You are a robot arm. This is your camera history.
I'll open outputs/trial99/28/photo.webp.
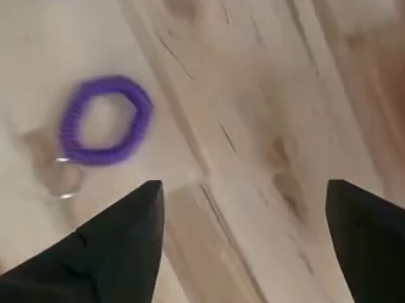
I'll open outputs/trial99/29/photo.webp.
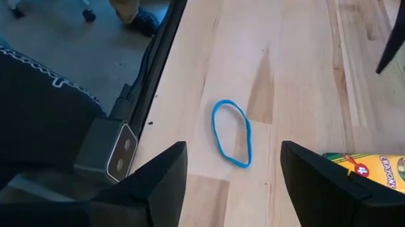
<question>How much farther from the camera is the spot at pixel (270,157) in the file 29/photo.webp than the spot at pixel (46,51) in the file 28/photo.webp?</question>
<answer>3 cm</answer>
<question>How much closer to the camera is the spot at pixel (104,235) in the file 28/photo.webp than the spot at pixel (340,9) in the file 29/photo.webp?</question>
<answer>29 cm</answer>
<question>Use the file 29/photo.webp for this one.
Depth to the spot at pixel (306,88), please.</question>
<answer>approximately 29 cm</answer>
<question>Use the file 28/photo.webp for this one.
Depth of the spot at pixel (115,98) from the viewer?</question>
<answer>approximately 22 cm</answer>
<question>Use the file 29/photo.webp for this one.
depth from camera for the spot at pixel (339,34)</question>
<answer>approximately 34 cm</answer>
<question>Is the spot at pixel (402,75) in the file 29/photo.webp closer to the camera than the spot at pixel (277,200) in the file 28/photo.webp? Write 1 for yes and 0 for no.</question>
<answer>0</answer>
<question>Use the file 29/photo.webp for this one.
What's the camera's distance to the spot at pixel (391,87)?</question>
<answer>approximately 30 cm</answer>
